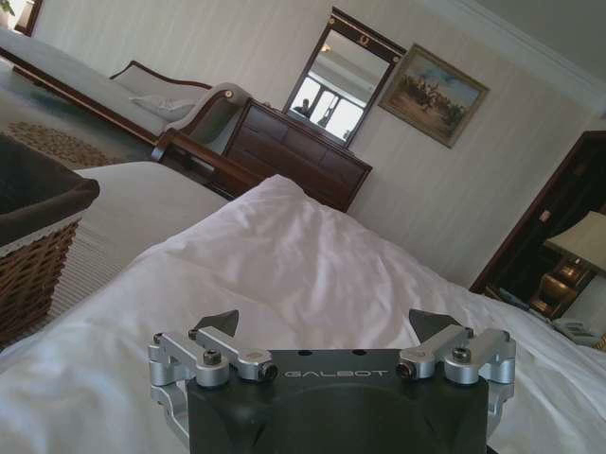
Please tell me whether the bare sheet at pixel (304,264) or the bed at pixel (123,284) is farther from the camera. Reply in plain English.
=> Given the bare sheet at pixel (304,264) and the bed at pixel (123,284), the farther one from the lens is the bare sheet.
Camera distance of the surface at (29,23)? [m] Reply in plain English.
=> The camera sees the surface at (29,23) at a depth of 3.324 metres.
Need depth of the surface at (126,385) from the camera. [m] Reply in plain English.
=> The depth of the surface at (126,385) is 0.271 metres.
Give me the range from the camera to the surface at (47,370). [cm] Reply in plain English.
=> The surface at (47,370) lies at roughly 24.8 centimetres from the camera.
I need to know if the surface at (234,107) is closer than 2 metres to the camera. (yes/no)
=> No
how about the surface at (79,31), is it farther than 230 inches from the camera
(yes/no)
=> No
